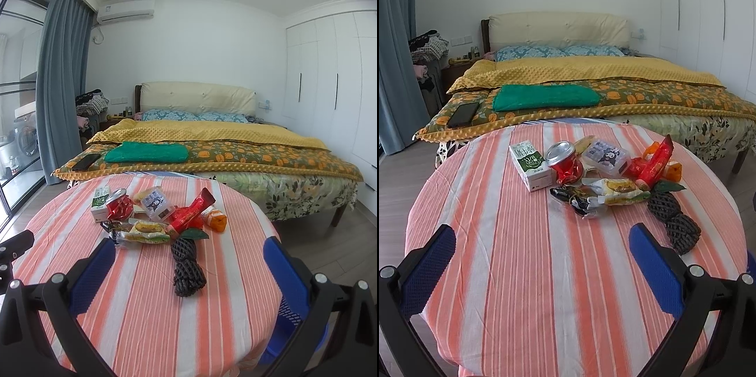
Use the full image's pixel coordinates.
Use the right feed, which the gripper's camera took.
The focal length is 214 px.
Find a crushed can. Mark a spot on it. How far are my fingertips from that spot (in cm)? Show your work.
Where the fingertips would meet: pixel (541, 224), depth ≈ 13.1 cm
Crushed can: pixel (566, 162), depth ≈ 35.8 cm
Forward = object depth - fingertip depth = 35.8 - 13.1 = 22.7 cm
Right of the fingertips ≈ 4.0 cm
Down from the fingertips ≈ -4.6 cm
Total distance = √(forward² + right² + down²) = √(22.7² + 4.0² + (-4.6)²) = 23.5 cm
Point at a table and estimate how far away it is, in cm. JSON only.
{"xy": [543, 267], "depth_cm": 26.8}
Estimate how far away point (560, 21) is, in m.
1.97
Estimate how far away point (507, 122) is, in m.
0.62
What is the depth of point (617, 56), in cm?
171.0
